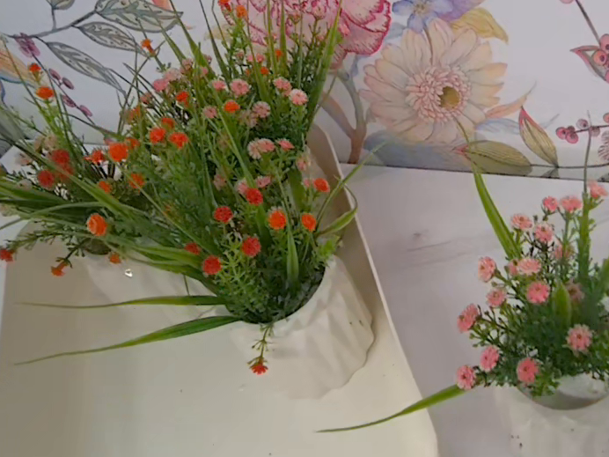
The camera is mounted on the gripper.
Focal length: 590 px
[INFO] the white ribbed pot at (312, 351) to the pink-flowered pot at (568, 425) straight line: 17.3 centimeters.
[INFO] depth to the white ribbed pot at (312, 351): 39.4 centimeters.
[INFO] the pink-flowered pot at (568, 425) z distance from camera: 28.1 centimeters.
